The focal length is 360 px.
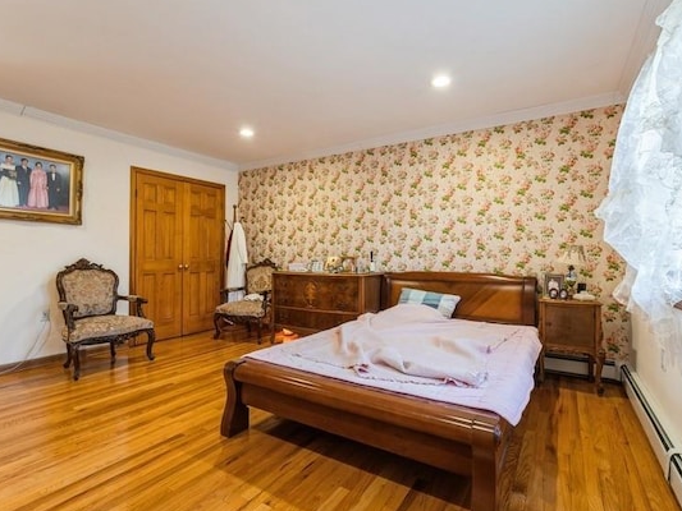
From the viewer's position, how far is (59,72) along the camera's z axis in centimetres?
281

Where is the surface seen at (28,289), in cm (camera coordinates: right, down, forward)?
(-301, 33, 360)

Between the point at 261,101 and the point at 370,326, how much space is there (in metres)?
2.21

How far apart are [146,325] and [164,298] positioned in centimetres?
103

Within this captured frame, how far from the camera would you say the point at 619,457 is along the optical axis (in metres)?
1.91

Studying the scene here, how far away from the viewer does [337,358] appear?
2243mm

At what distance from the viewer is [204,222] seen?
5.15 metres

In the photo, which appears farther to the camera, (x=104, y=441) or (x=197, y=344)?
(x=197, y=344)

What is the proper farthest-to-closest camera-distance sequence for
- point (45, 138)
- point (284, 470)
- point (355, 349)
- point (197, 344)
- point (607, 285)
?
point (197, 344) > point (45, 138) > point (607, 285) > point (355, 349) > point (284, 470)

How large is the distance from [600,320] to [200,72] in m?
3.65

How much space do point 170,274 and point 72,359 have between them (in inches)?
59.0

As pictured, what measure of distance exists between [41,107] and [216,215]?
7.31 feet

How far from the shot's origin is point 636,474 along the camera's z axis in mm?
1766

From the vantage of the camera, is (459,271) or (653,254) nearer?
(653,254)

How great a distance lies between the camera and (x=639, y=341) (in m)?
2.70

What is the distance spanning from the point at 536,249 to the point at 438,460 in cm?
251

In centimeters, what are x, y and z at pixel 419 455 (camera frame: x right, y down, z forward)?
(35, 89, 160)

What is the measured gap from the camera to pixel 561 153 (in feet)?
10.7

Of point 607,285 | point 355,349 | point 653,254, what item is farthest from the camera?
point 607,285

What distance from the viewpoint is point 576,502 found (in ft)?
5.18

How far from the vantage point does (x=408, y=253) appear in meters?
4.08

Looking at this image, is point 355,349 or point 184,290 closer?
point 355,349

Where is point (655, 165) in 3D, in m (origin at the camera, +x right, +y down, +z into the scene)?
(1.33, -0.38, 1.48)
